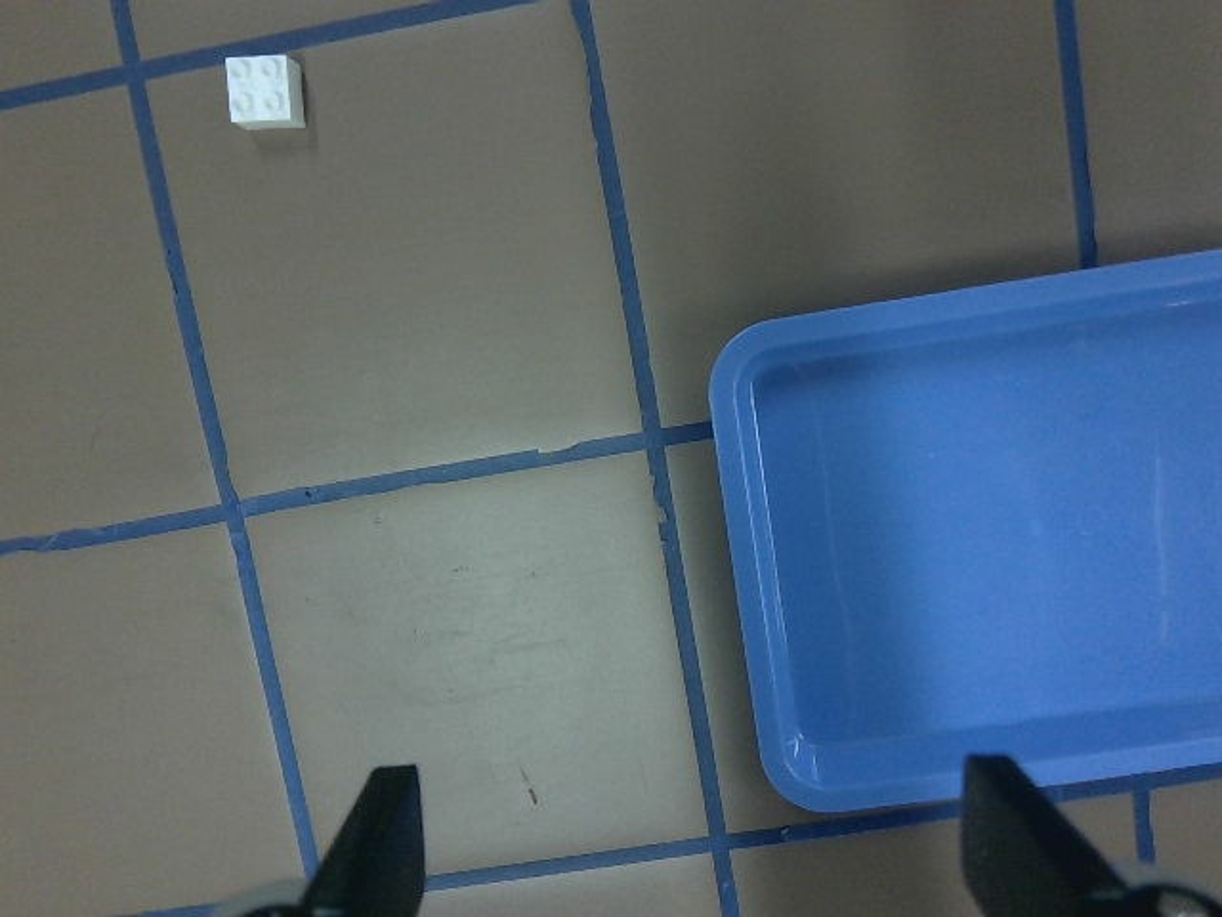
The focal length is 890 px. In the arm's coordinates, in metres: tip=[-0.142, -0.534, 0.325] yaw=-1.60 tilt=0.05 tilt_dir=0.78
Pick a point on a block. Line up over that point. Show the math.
Block: at (264, 85)
Where the gripper would land: (663, 516)
Gap right in the image ≈ -0.200 m
Gap up in the image ≈ 0.229 m
Image right, in the arm's axes = (cos(yaw), sin(yaw)) = (cos(-1.60), sin(-1.60)) = (-0.029, -1.000)
Image up, in the arm's axes = (-sin(yaw), cos(yaw)) = (1.000, -0.029)
Move = gap right * image right + gap up * image up = -0.200 * (-0.029, -1.000) + 0.229 * (1.000, -0.029) = (0.235, 0.193) m
New position = tip + move = (-0.142, -0.534) + (0.235, 0.193) = (0.093, -0.341) m
Distance to move = sqrt(0.235^2 + 0.193^2) = 0.304 m
Lined up to begin with (within 0.02 m)? 0.304 >= 0.02, so no
